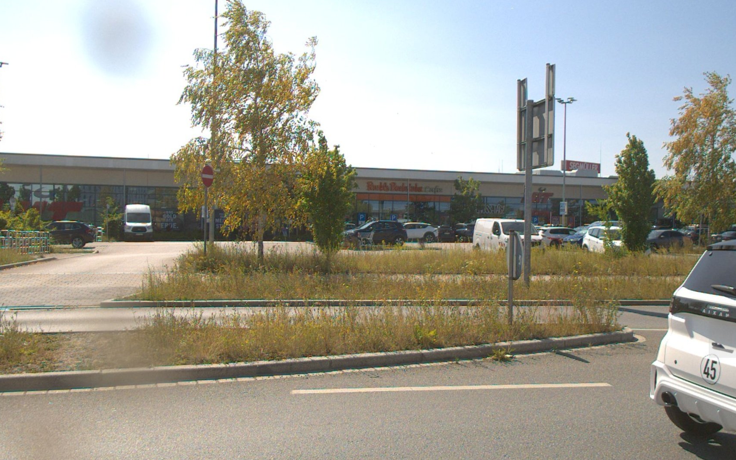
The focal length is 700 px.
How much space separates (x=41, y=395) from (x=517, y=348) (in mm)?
4778

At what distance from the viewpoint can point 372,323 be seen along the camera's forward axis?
8.04 metres

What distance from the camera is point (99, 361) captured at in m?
6.67

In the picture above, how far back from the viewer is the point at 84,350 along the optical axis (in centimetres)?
750

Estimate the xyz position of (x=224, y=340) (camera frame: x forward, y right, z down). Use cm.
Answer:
(716, -147, 108)

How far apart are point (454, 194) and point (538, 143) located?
51.1m

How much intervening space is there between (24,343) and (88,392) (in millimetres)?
1590

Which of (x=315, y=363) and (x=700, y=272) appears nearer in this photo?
(x=700, y=272)

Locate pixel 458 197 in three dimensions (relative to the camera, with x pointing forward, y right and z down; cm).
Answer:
(6651, 866, -297)

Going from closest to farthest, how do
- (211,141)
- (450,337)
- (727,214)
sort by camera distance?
1. (450,337)
2. (211,141)
3. (727,214)

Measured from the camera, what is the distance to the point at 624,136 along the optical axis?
95.0 ft

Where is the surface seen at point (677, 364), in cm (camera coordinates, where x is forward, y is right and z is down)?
(410, 183, 75)

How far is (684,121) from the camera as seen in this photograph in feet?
75.6

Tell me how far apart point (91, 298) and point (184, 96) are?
30.7ft

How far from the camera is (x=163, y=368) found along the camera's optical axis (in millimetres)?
6448

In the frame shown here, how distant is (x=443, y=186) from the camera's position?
238 ft

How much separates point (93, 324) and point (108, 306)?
2.41m

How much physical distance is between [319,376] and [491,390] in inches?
63.4

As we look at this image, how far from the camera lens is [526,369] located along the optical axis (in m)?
7.19

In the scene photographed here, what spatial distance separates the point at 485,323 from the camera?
327 inches

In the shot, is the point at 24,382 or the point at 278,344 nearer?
the point at 24,382

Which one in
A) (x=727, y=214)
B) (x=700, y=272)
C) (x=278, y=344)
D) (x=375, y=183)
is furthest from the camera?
(x=375, y=183)

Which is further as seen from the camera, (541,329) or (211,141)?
(211,141)
